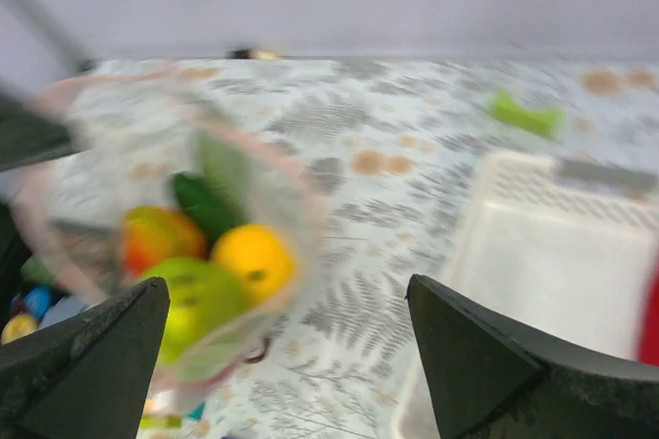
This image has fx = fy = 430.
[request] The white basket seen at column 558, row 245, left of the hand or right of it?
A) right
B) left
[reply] A
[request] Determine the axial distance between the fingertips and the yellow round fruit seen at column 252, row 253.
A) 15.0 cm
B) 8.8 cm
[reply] B
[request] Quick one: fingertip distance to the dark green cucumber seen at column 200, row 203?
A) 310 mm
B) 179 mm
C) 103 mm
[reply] B
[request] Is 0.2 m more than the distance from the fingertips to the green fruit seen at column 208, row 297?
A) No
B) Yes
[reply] B
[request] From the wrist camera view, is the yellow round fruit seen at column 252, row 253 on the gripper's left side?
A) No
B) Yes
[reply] B
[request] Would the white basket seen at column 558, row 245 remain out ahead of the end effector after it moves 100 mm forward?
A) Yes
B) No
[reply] A
